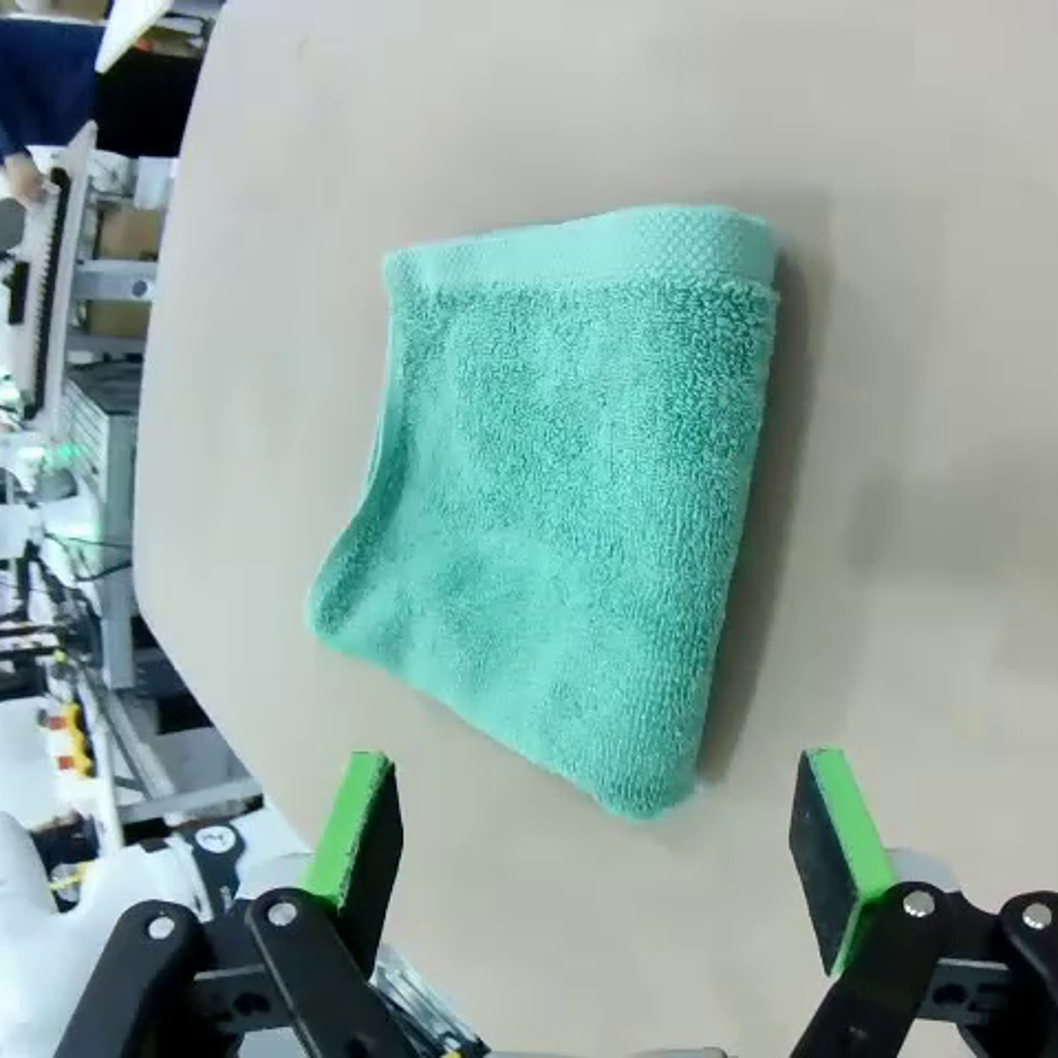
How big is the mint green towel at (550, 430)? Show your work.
Actual size: about 16.6 cm
Endpoints: (493, 736), (590, 218)
Apparent size = sqrt((590 - 493)^2 + (736 - 218)^2) = 527 px
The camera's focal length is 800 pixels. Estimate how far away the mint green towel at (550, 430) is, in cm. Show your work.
Distance = focal length * actual size / apparent size = 800 * 16.6 / 527 = 25.2 cm
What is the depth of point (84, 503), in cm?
149.0
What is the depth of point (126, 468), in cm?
146.3
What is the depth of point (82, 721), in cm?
158.3
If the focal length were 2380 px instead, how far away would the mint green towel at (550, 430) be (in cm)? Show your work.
Distance = focal length * actual size / apparent size = 2380 * 16.6 / 527 = 75.0 cm
